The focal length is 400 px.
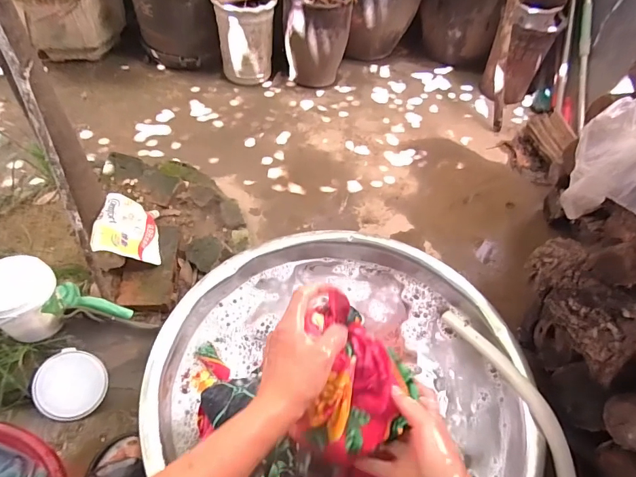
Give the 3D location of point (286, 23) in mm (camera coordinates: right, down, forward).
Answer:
(-103, -718, 1400)

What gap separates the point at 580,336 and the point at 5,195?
52.57 inches

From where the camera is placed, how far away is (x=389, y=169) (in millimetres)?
1311

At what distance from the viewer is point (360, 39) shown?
154.0cm

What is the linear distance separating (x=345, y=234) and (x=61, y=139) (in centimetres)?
59.4

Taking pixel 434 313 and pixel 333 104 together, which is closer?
pixel 434 313

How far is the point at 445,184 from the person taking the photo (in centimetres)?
126.5

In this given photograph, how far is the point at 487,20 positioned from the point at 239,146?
100.4 centimetres

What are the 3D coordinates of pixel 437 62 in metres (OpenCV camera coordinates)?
(0.499, -0.730, 1.713)

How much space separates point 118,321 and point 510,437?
762 mm

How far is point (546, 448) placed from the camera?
60.5 centimetres

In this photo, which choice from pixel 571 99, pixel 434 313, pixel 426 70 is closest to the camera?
pixel 434 313

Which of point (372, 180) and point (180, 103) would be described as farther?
point (180, 103)

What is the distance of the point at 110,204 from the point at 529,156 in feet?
4.19

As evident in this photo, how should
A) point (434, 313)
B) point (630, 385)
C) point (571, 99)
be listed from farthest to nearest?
point (571, 99)
point (434, 313)
point (630, 385)

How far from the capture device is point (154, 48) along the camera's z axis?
1.51m

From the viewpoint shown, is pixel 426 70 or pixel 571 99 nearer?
pixel 571 99

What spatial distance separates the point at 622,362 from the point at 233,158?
3.599 ft

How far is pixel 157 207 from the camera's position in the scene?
106.0 cm

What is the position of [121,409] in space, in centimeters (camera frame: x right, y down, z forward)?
(-38.0, 33.1, 76.4)

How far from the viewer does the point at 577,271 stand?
681mm

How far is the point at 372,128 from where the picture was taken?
1428 mm

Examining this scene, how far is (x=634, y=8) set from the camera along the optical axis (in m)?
1.16
